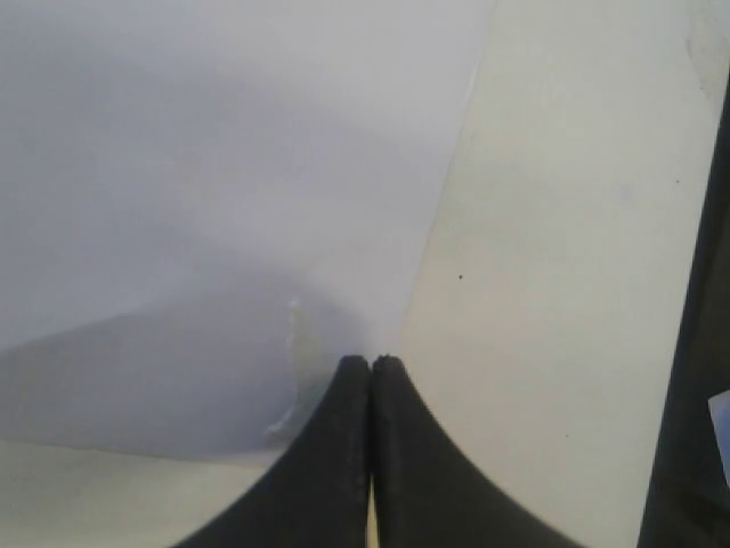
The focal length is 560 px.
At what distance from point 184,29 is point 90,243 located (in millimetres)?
43

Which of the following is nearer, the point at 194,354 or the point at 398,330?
the point at 194,354

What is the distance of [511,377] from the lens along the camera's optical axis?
145 mm

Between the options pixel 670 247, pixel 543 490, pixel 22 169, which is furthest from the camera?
pixel 670 247

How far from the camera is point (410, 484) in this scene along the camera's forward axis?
72mm

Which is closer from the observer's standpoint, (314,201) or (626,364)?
(314,201)

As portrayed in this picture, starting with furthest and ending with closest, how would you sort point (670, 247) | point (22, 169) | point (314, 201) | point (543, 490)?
point (670, 247) → point (543, 490) → point (314, 201) → point (22, 169)

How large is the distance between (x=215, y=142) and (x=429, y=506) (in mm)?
75

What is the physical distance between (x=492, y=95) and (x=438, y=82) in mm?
16

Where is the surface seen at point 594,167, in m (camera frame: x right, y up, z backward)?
(0.064, 0.023, -0.156)

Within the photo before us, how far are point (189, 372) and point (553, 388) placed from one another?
0.316ft

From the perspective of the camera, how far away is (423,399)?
0.437 ft

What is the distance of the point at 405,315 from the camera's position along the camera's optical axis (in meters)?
0.130

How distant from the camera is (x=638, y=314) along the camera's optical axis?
0.167 meters

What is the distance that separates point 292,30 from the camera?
11.5 cm

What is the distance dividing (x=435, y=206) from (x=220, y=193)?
0.050 m

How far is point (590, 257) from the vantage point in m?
0.157

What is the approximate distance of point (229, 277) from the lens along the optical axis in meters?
0.111

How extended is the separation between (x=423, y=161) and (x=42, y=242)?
7.9 centimetres

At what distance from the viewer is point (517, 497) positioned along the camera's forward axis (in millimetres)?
148

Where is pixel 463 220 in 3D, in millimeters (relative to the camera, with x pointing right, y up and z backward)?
(24, 7, -137)

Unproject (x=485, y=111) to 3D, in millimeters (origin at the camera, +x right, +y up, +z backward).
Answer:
(30, 34, -138)
